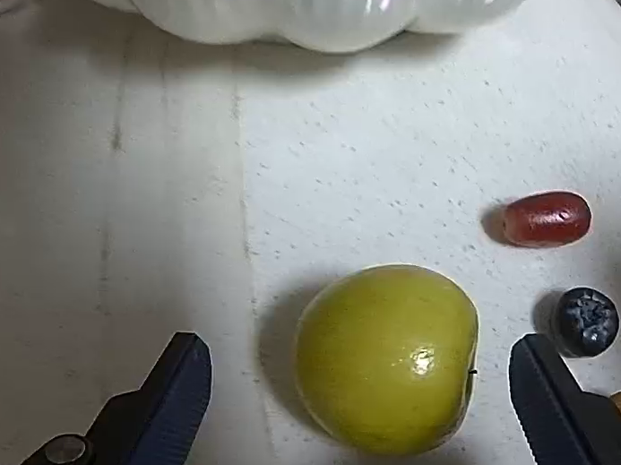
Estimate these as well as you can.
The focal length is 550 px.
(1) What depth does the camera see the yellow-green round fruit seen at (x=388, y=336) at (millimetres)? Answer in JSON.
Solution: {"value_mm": 116}
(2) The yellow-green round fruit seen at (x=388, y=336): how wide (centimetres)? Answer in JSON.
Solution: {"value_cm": 4.1}
